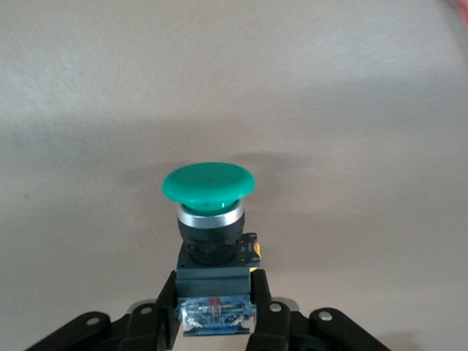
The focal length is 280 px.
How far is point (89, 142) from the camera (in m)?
0.164
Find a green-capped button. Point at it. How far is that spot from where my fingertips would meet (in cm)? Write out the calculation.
Where the fingertips would meet: pixel (218, 285), depth ≈ 16.4 cm
Green-capped button: pixel (210, 186), depth ≈ 12.5 cm
Forward = object depth - fingertip depth = 12.5 - 16.4 = -3.9 cm
Right of the fingertips ≈ -0.1 cm
Down from the fingertips ≈ -5.9 cm
Distance = sqrt(forward^2 + right^2 + down^2) = sqrt((-3.9)^2 + (-0.1)^2 + (-5.9)^2) = 7.1 cm
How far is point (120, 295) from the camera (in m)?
0.194
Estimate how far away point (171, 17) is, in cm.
14.7
